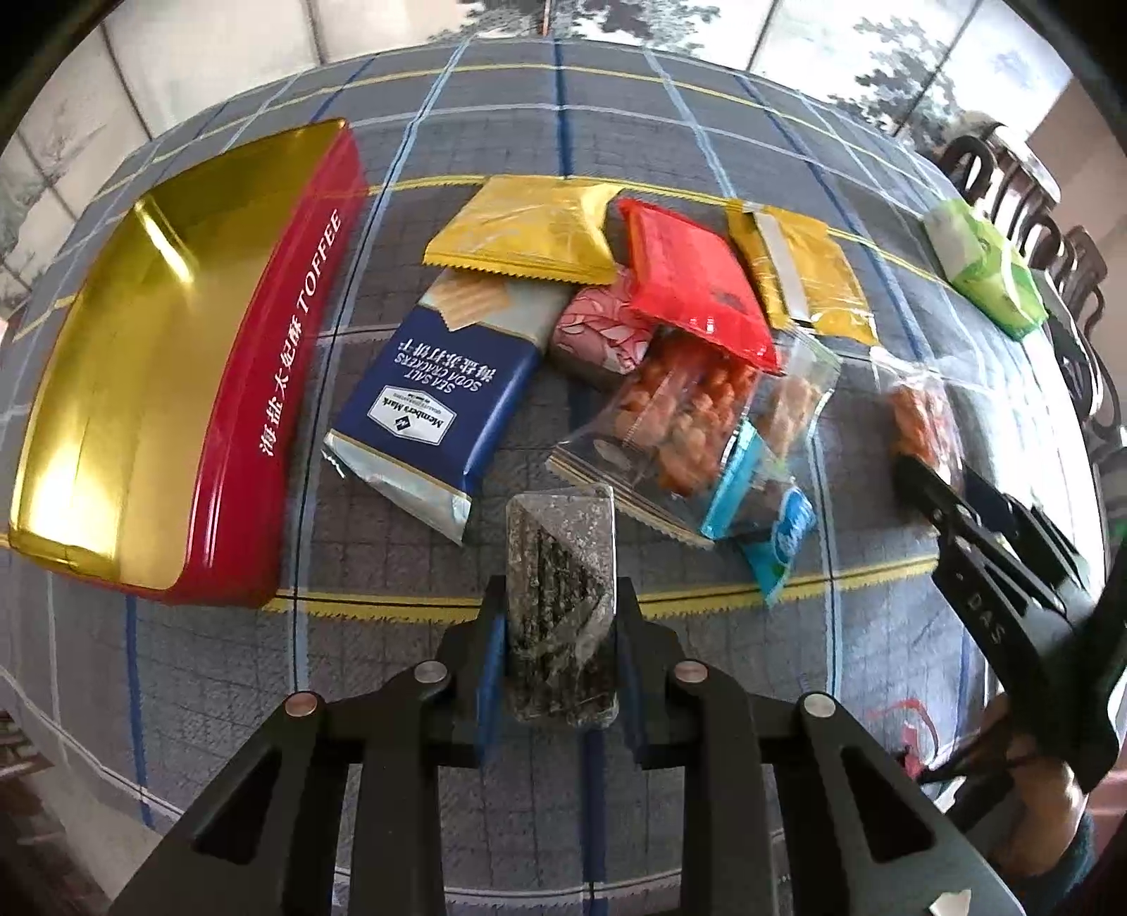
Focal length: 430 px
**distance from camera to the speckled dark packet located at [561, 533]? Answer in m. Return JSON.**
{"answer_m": 0.107}

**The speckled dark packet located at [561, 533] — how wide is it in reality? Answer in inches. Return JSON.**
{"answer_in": 1.0}

